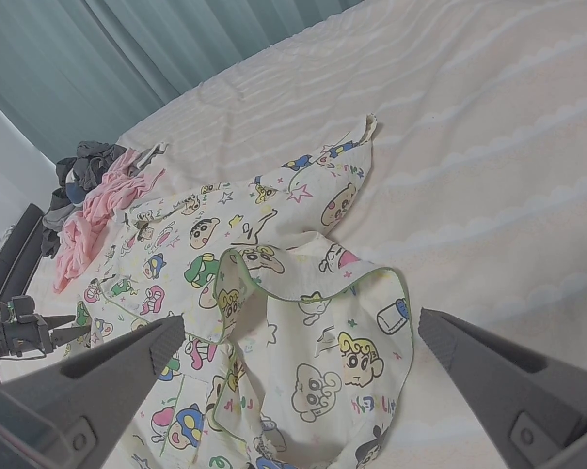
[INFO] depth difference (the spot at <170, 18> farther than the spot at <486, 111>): 0.752m.
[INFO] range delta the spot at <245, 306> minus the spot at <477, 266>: 0.086m.
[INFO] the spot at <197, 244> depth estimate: 0.354m.
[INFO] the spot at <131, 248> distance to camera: 0.457m.
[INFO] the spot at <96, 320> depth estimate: 0.379m.
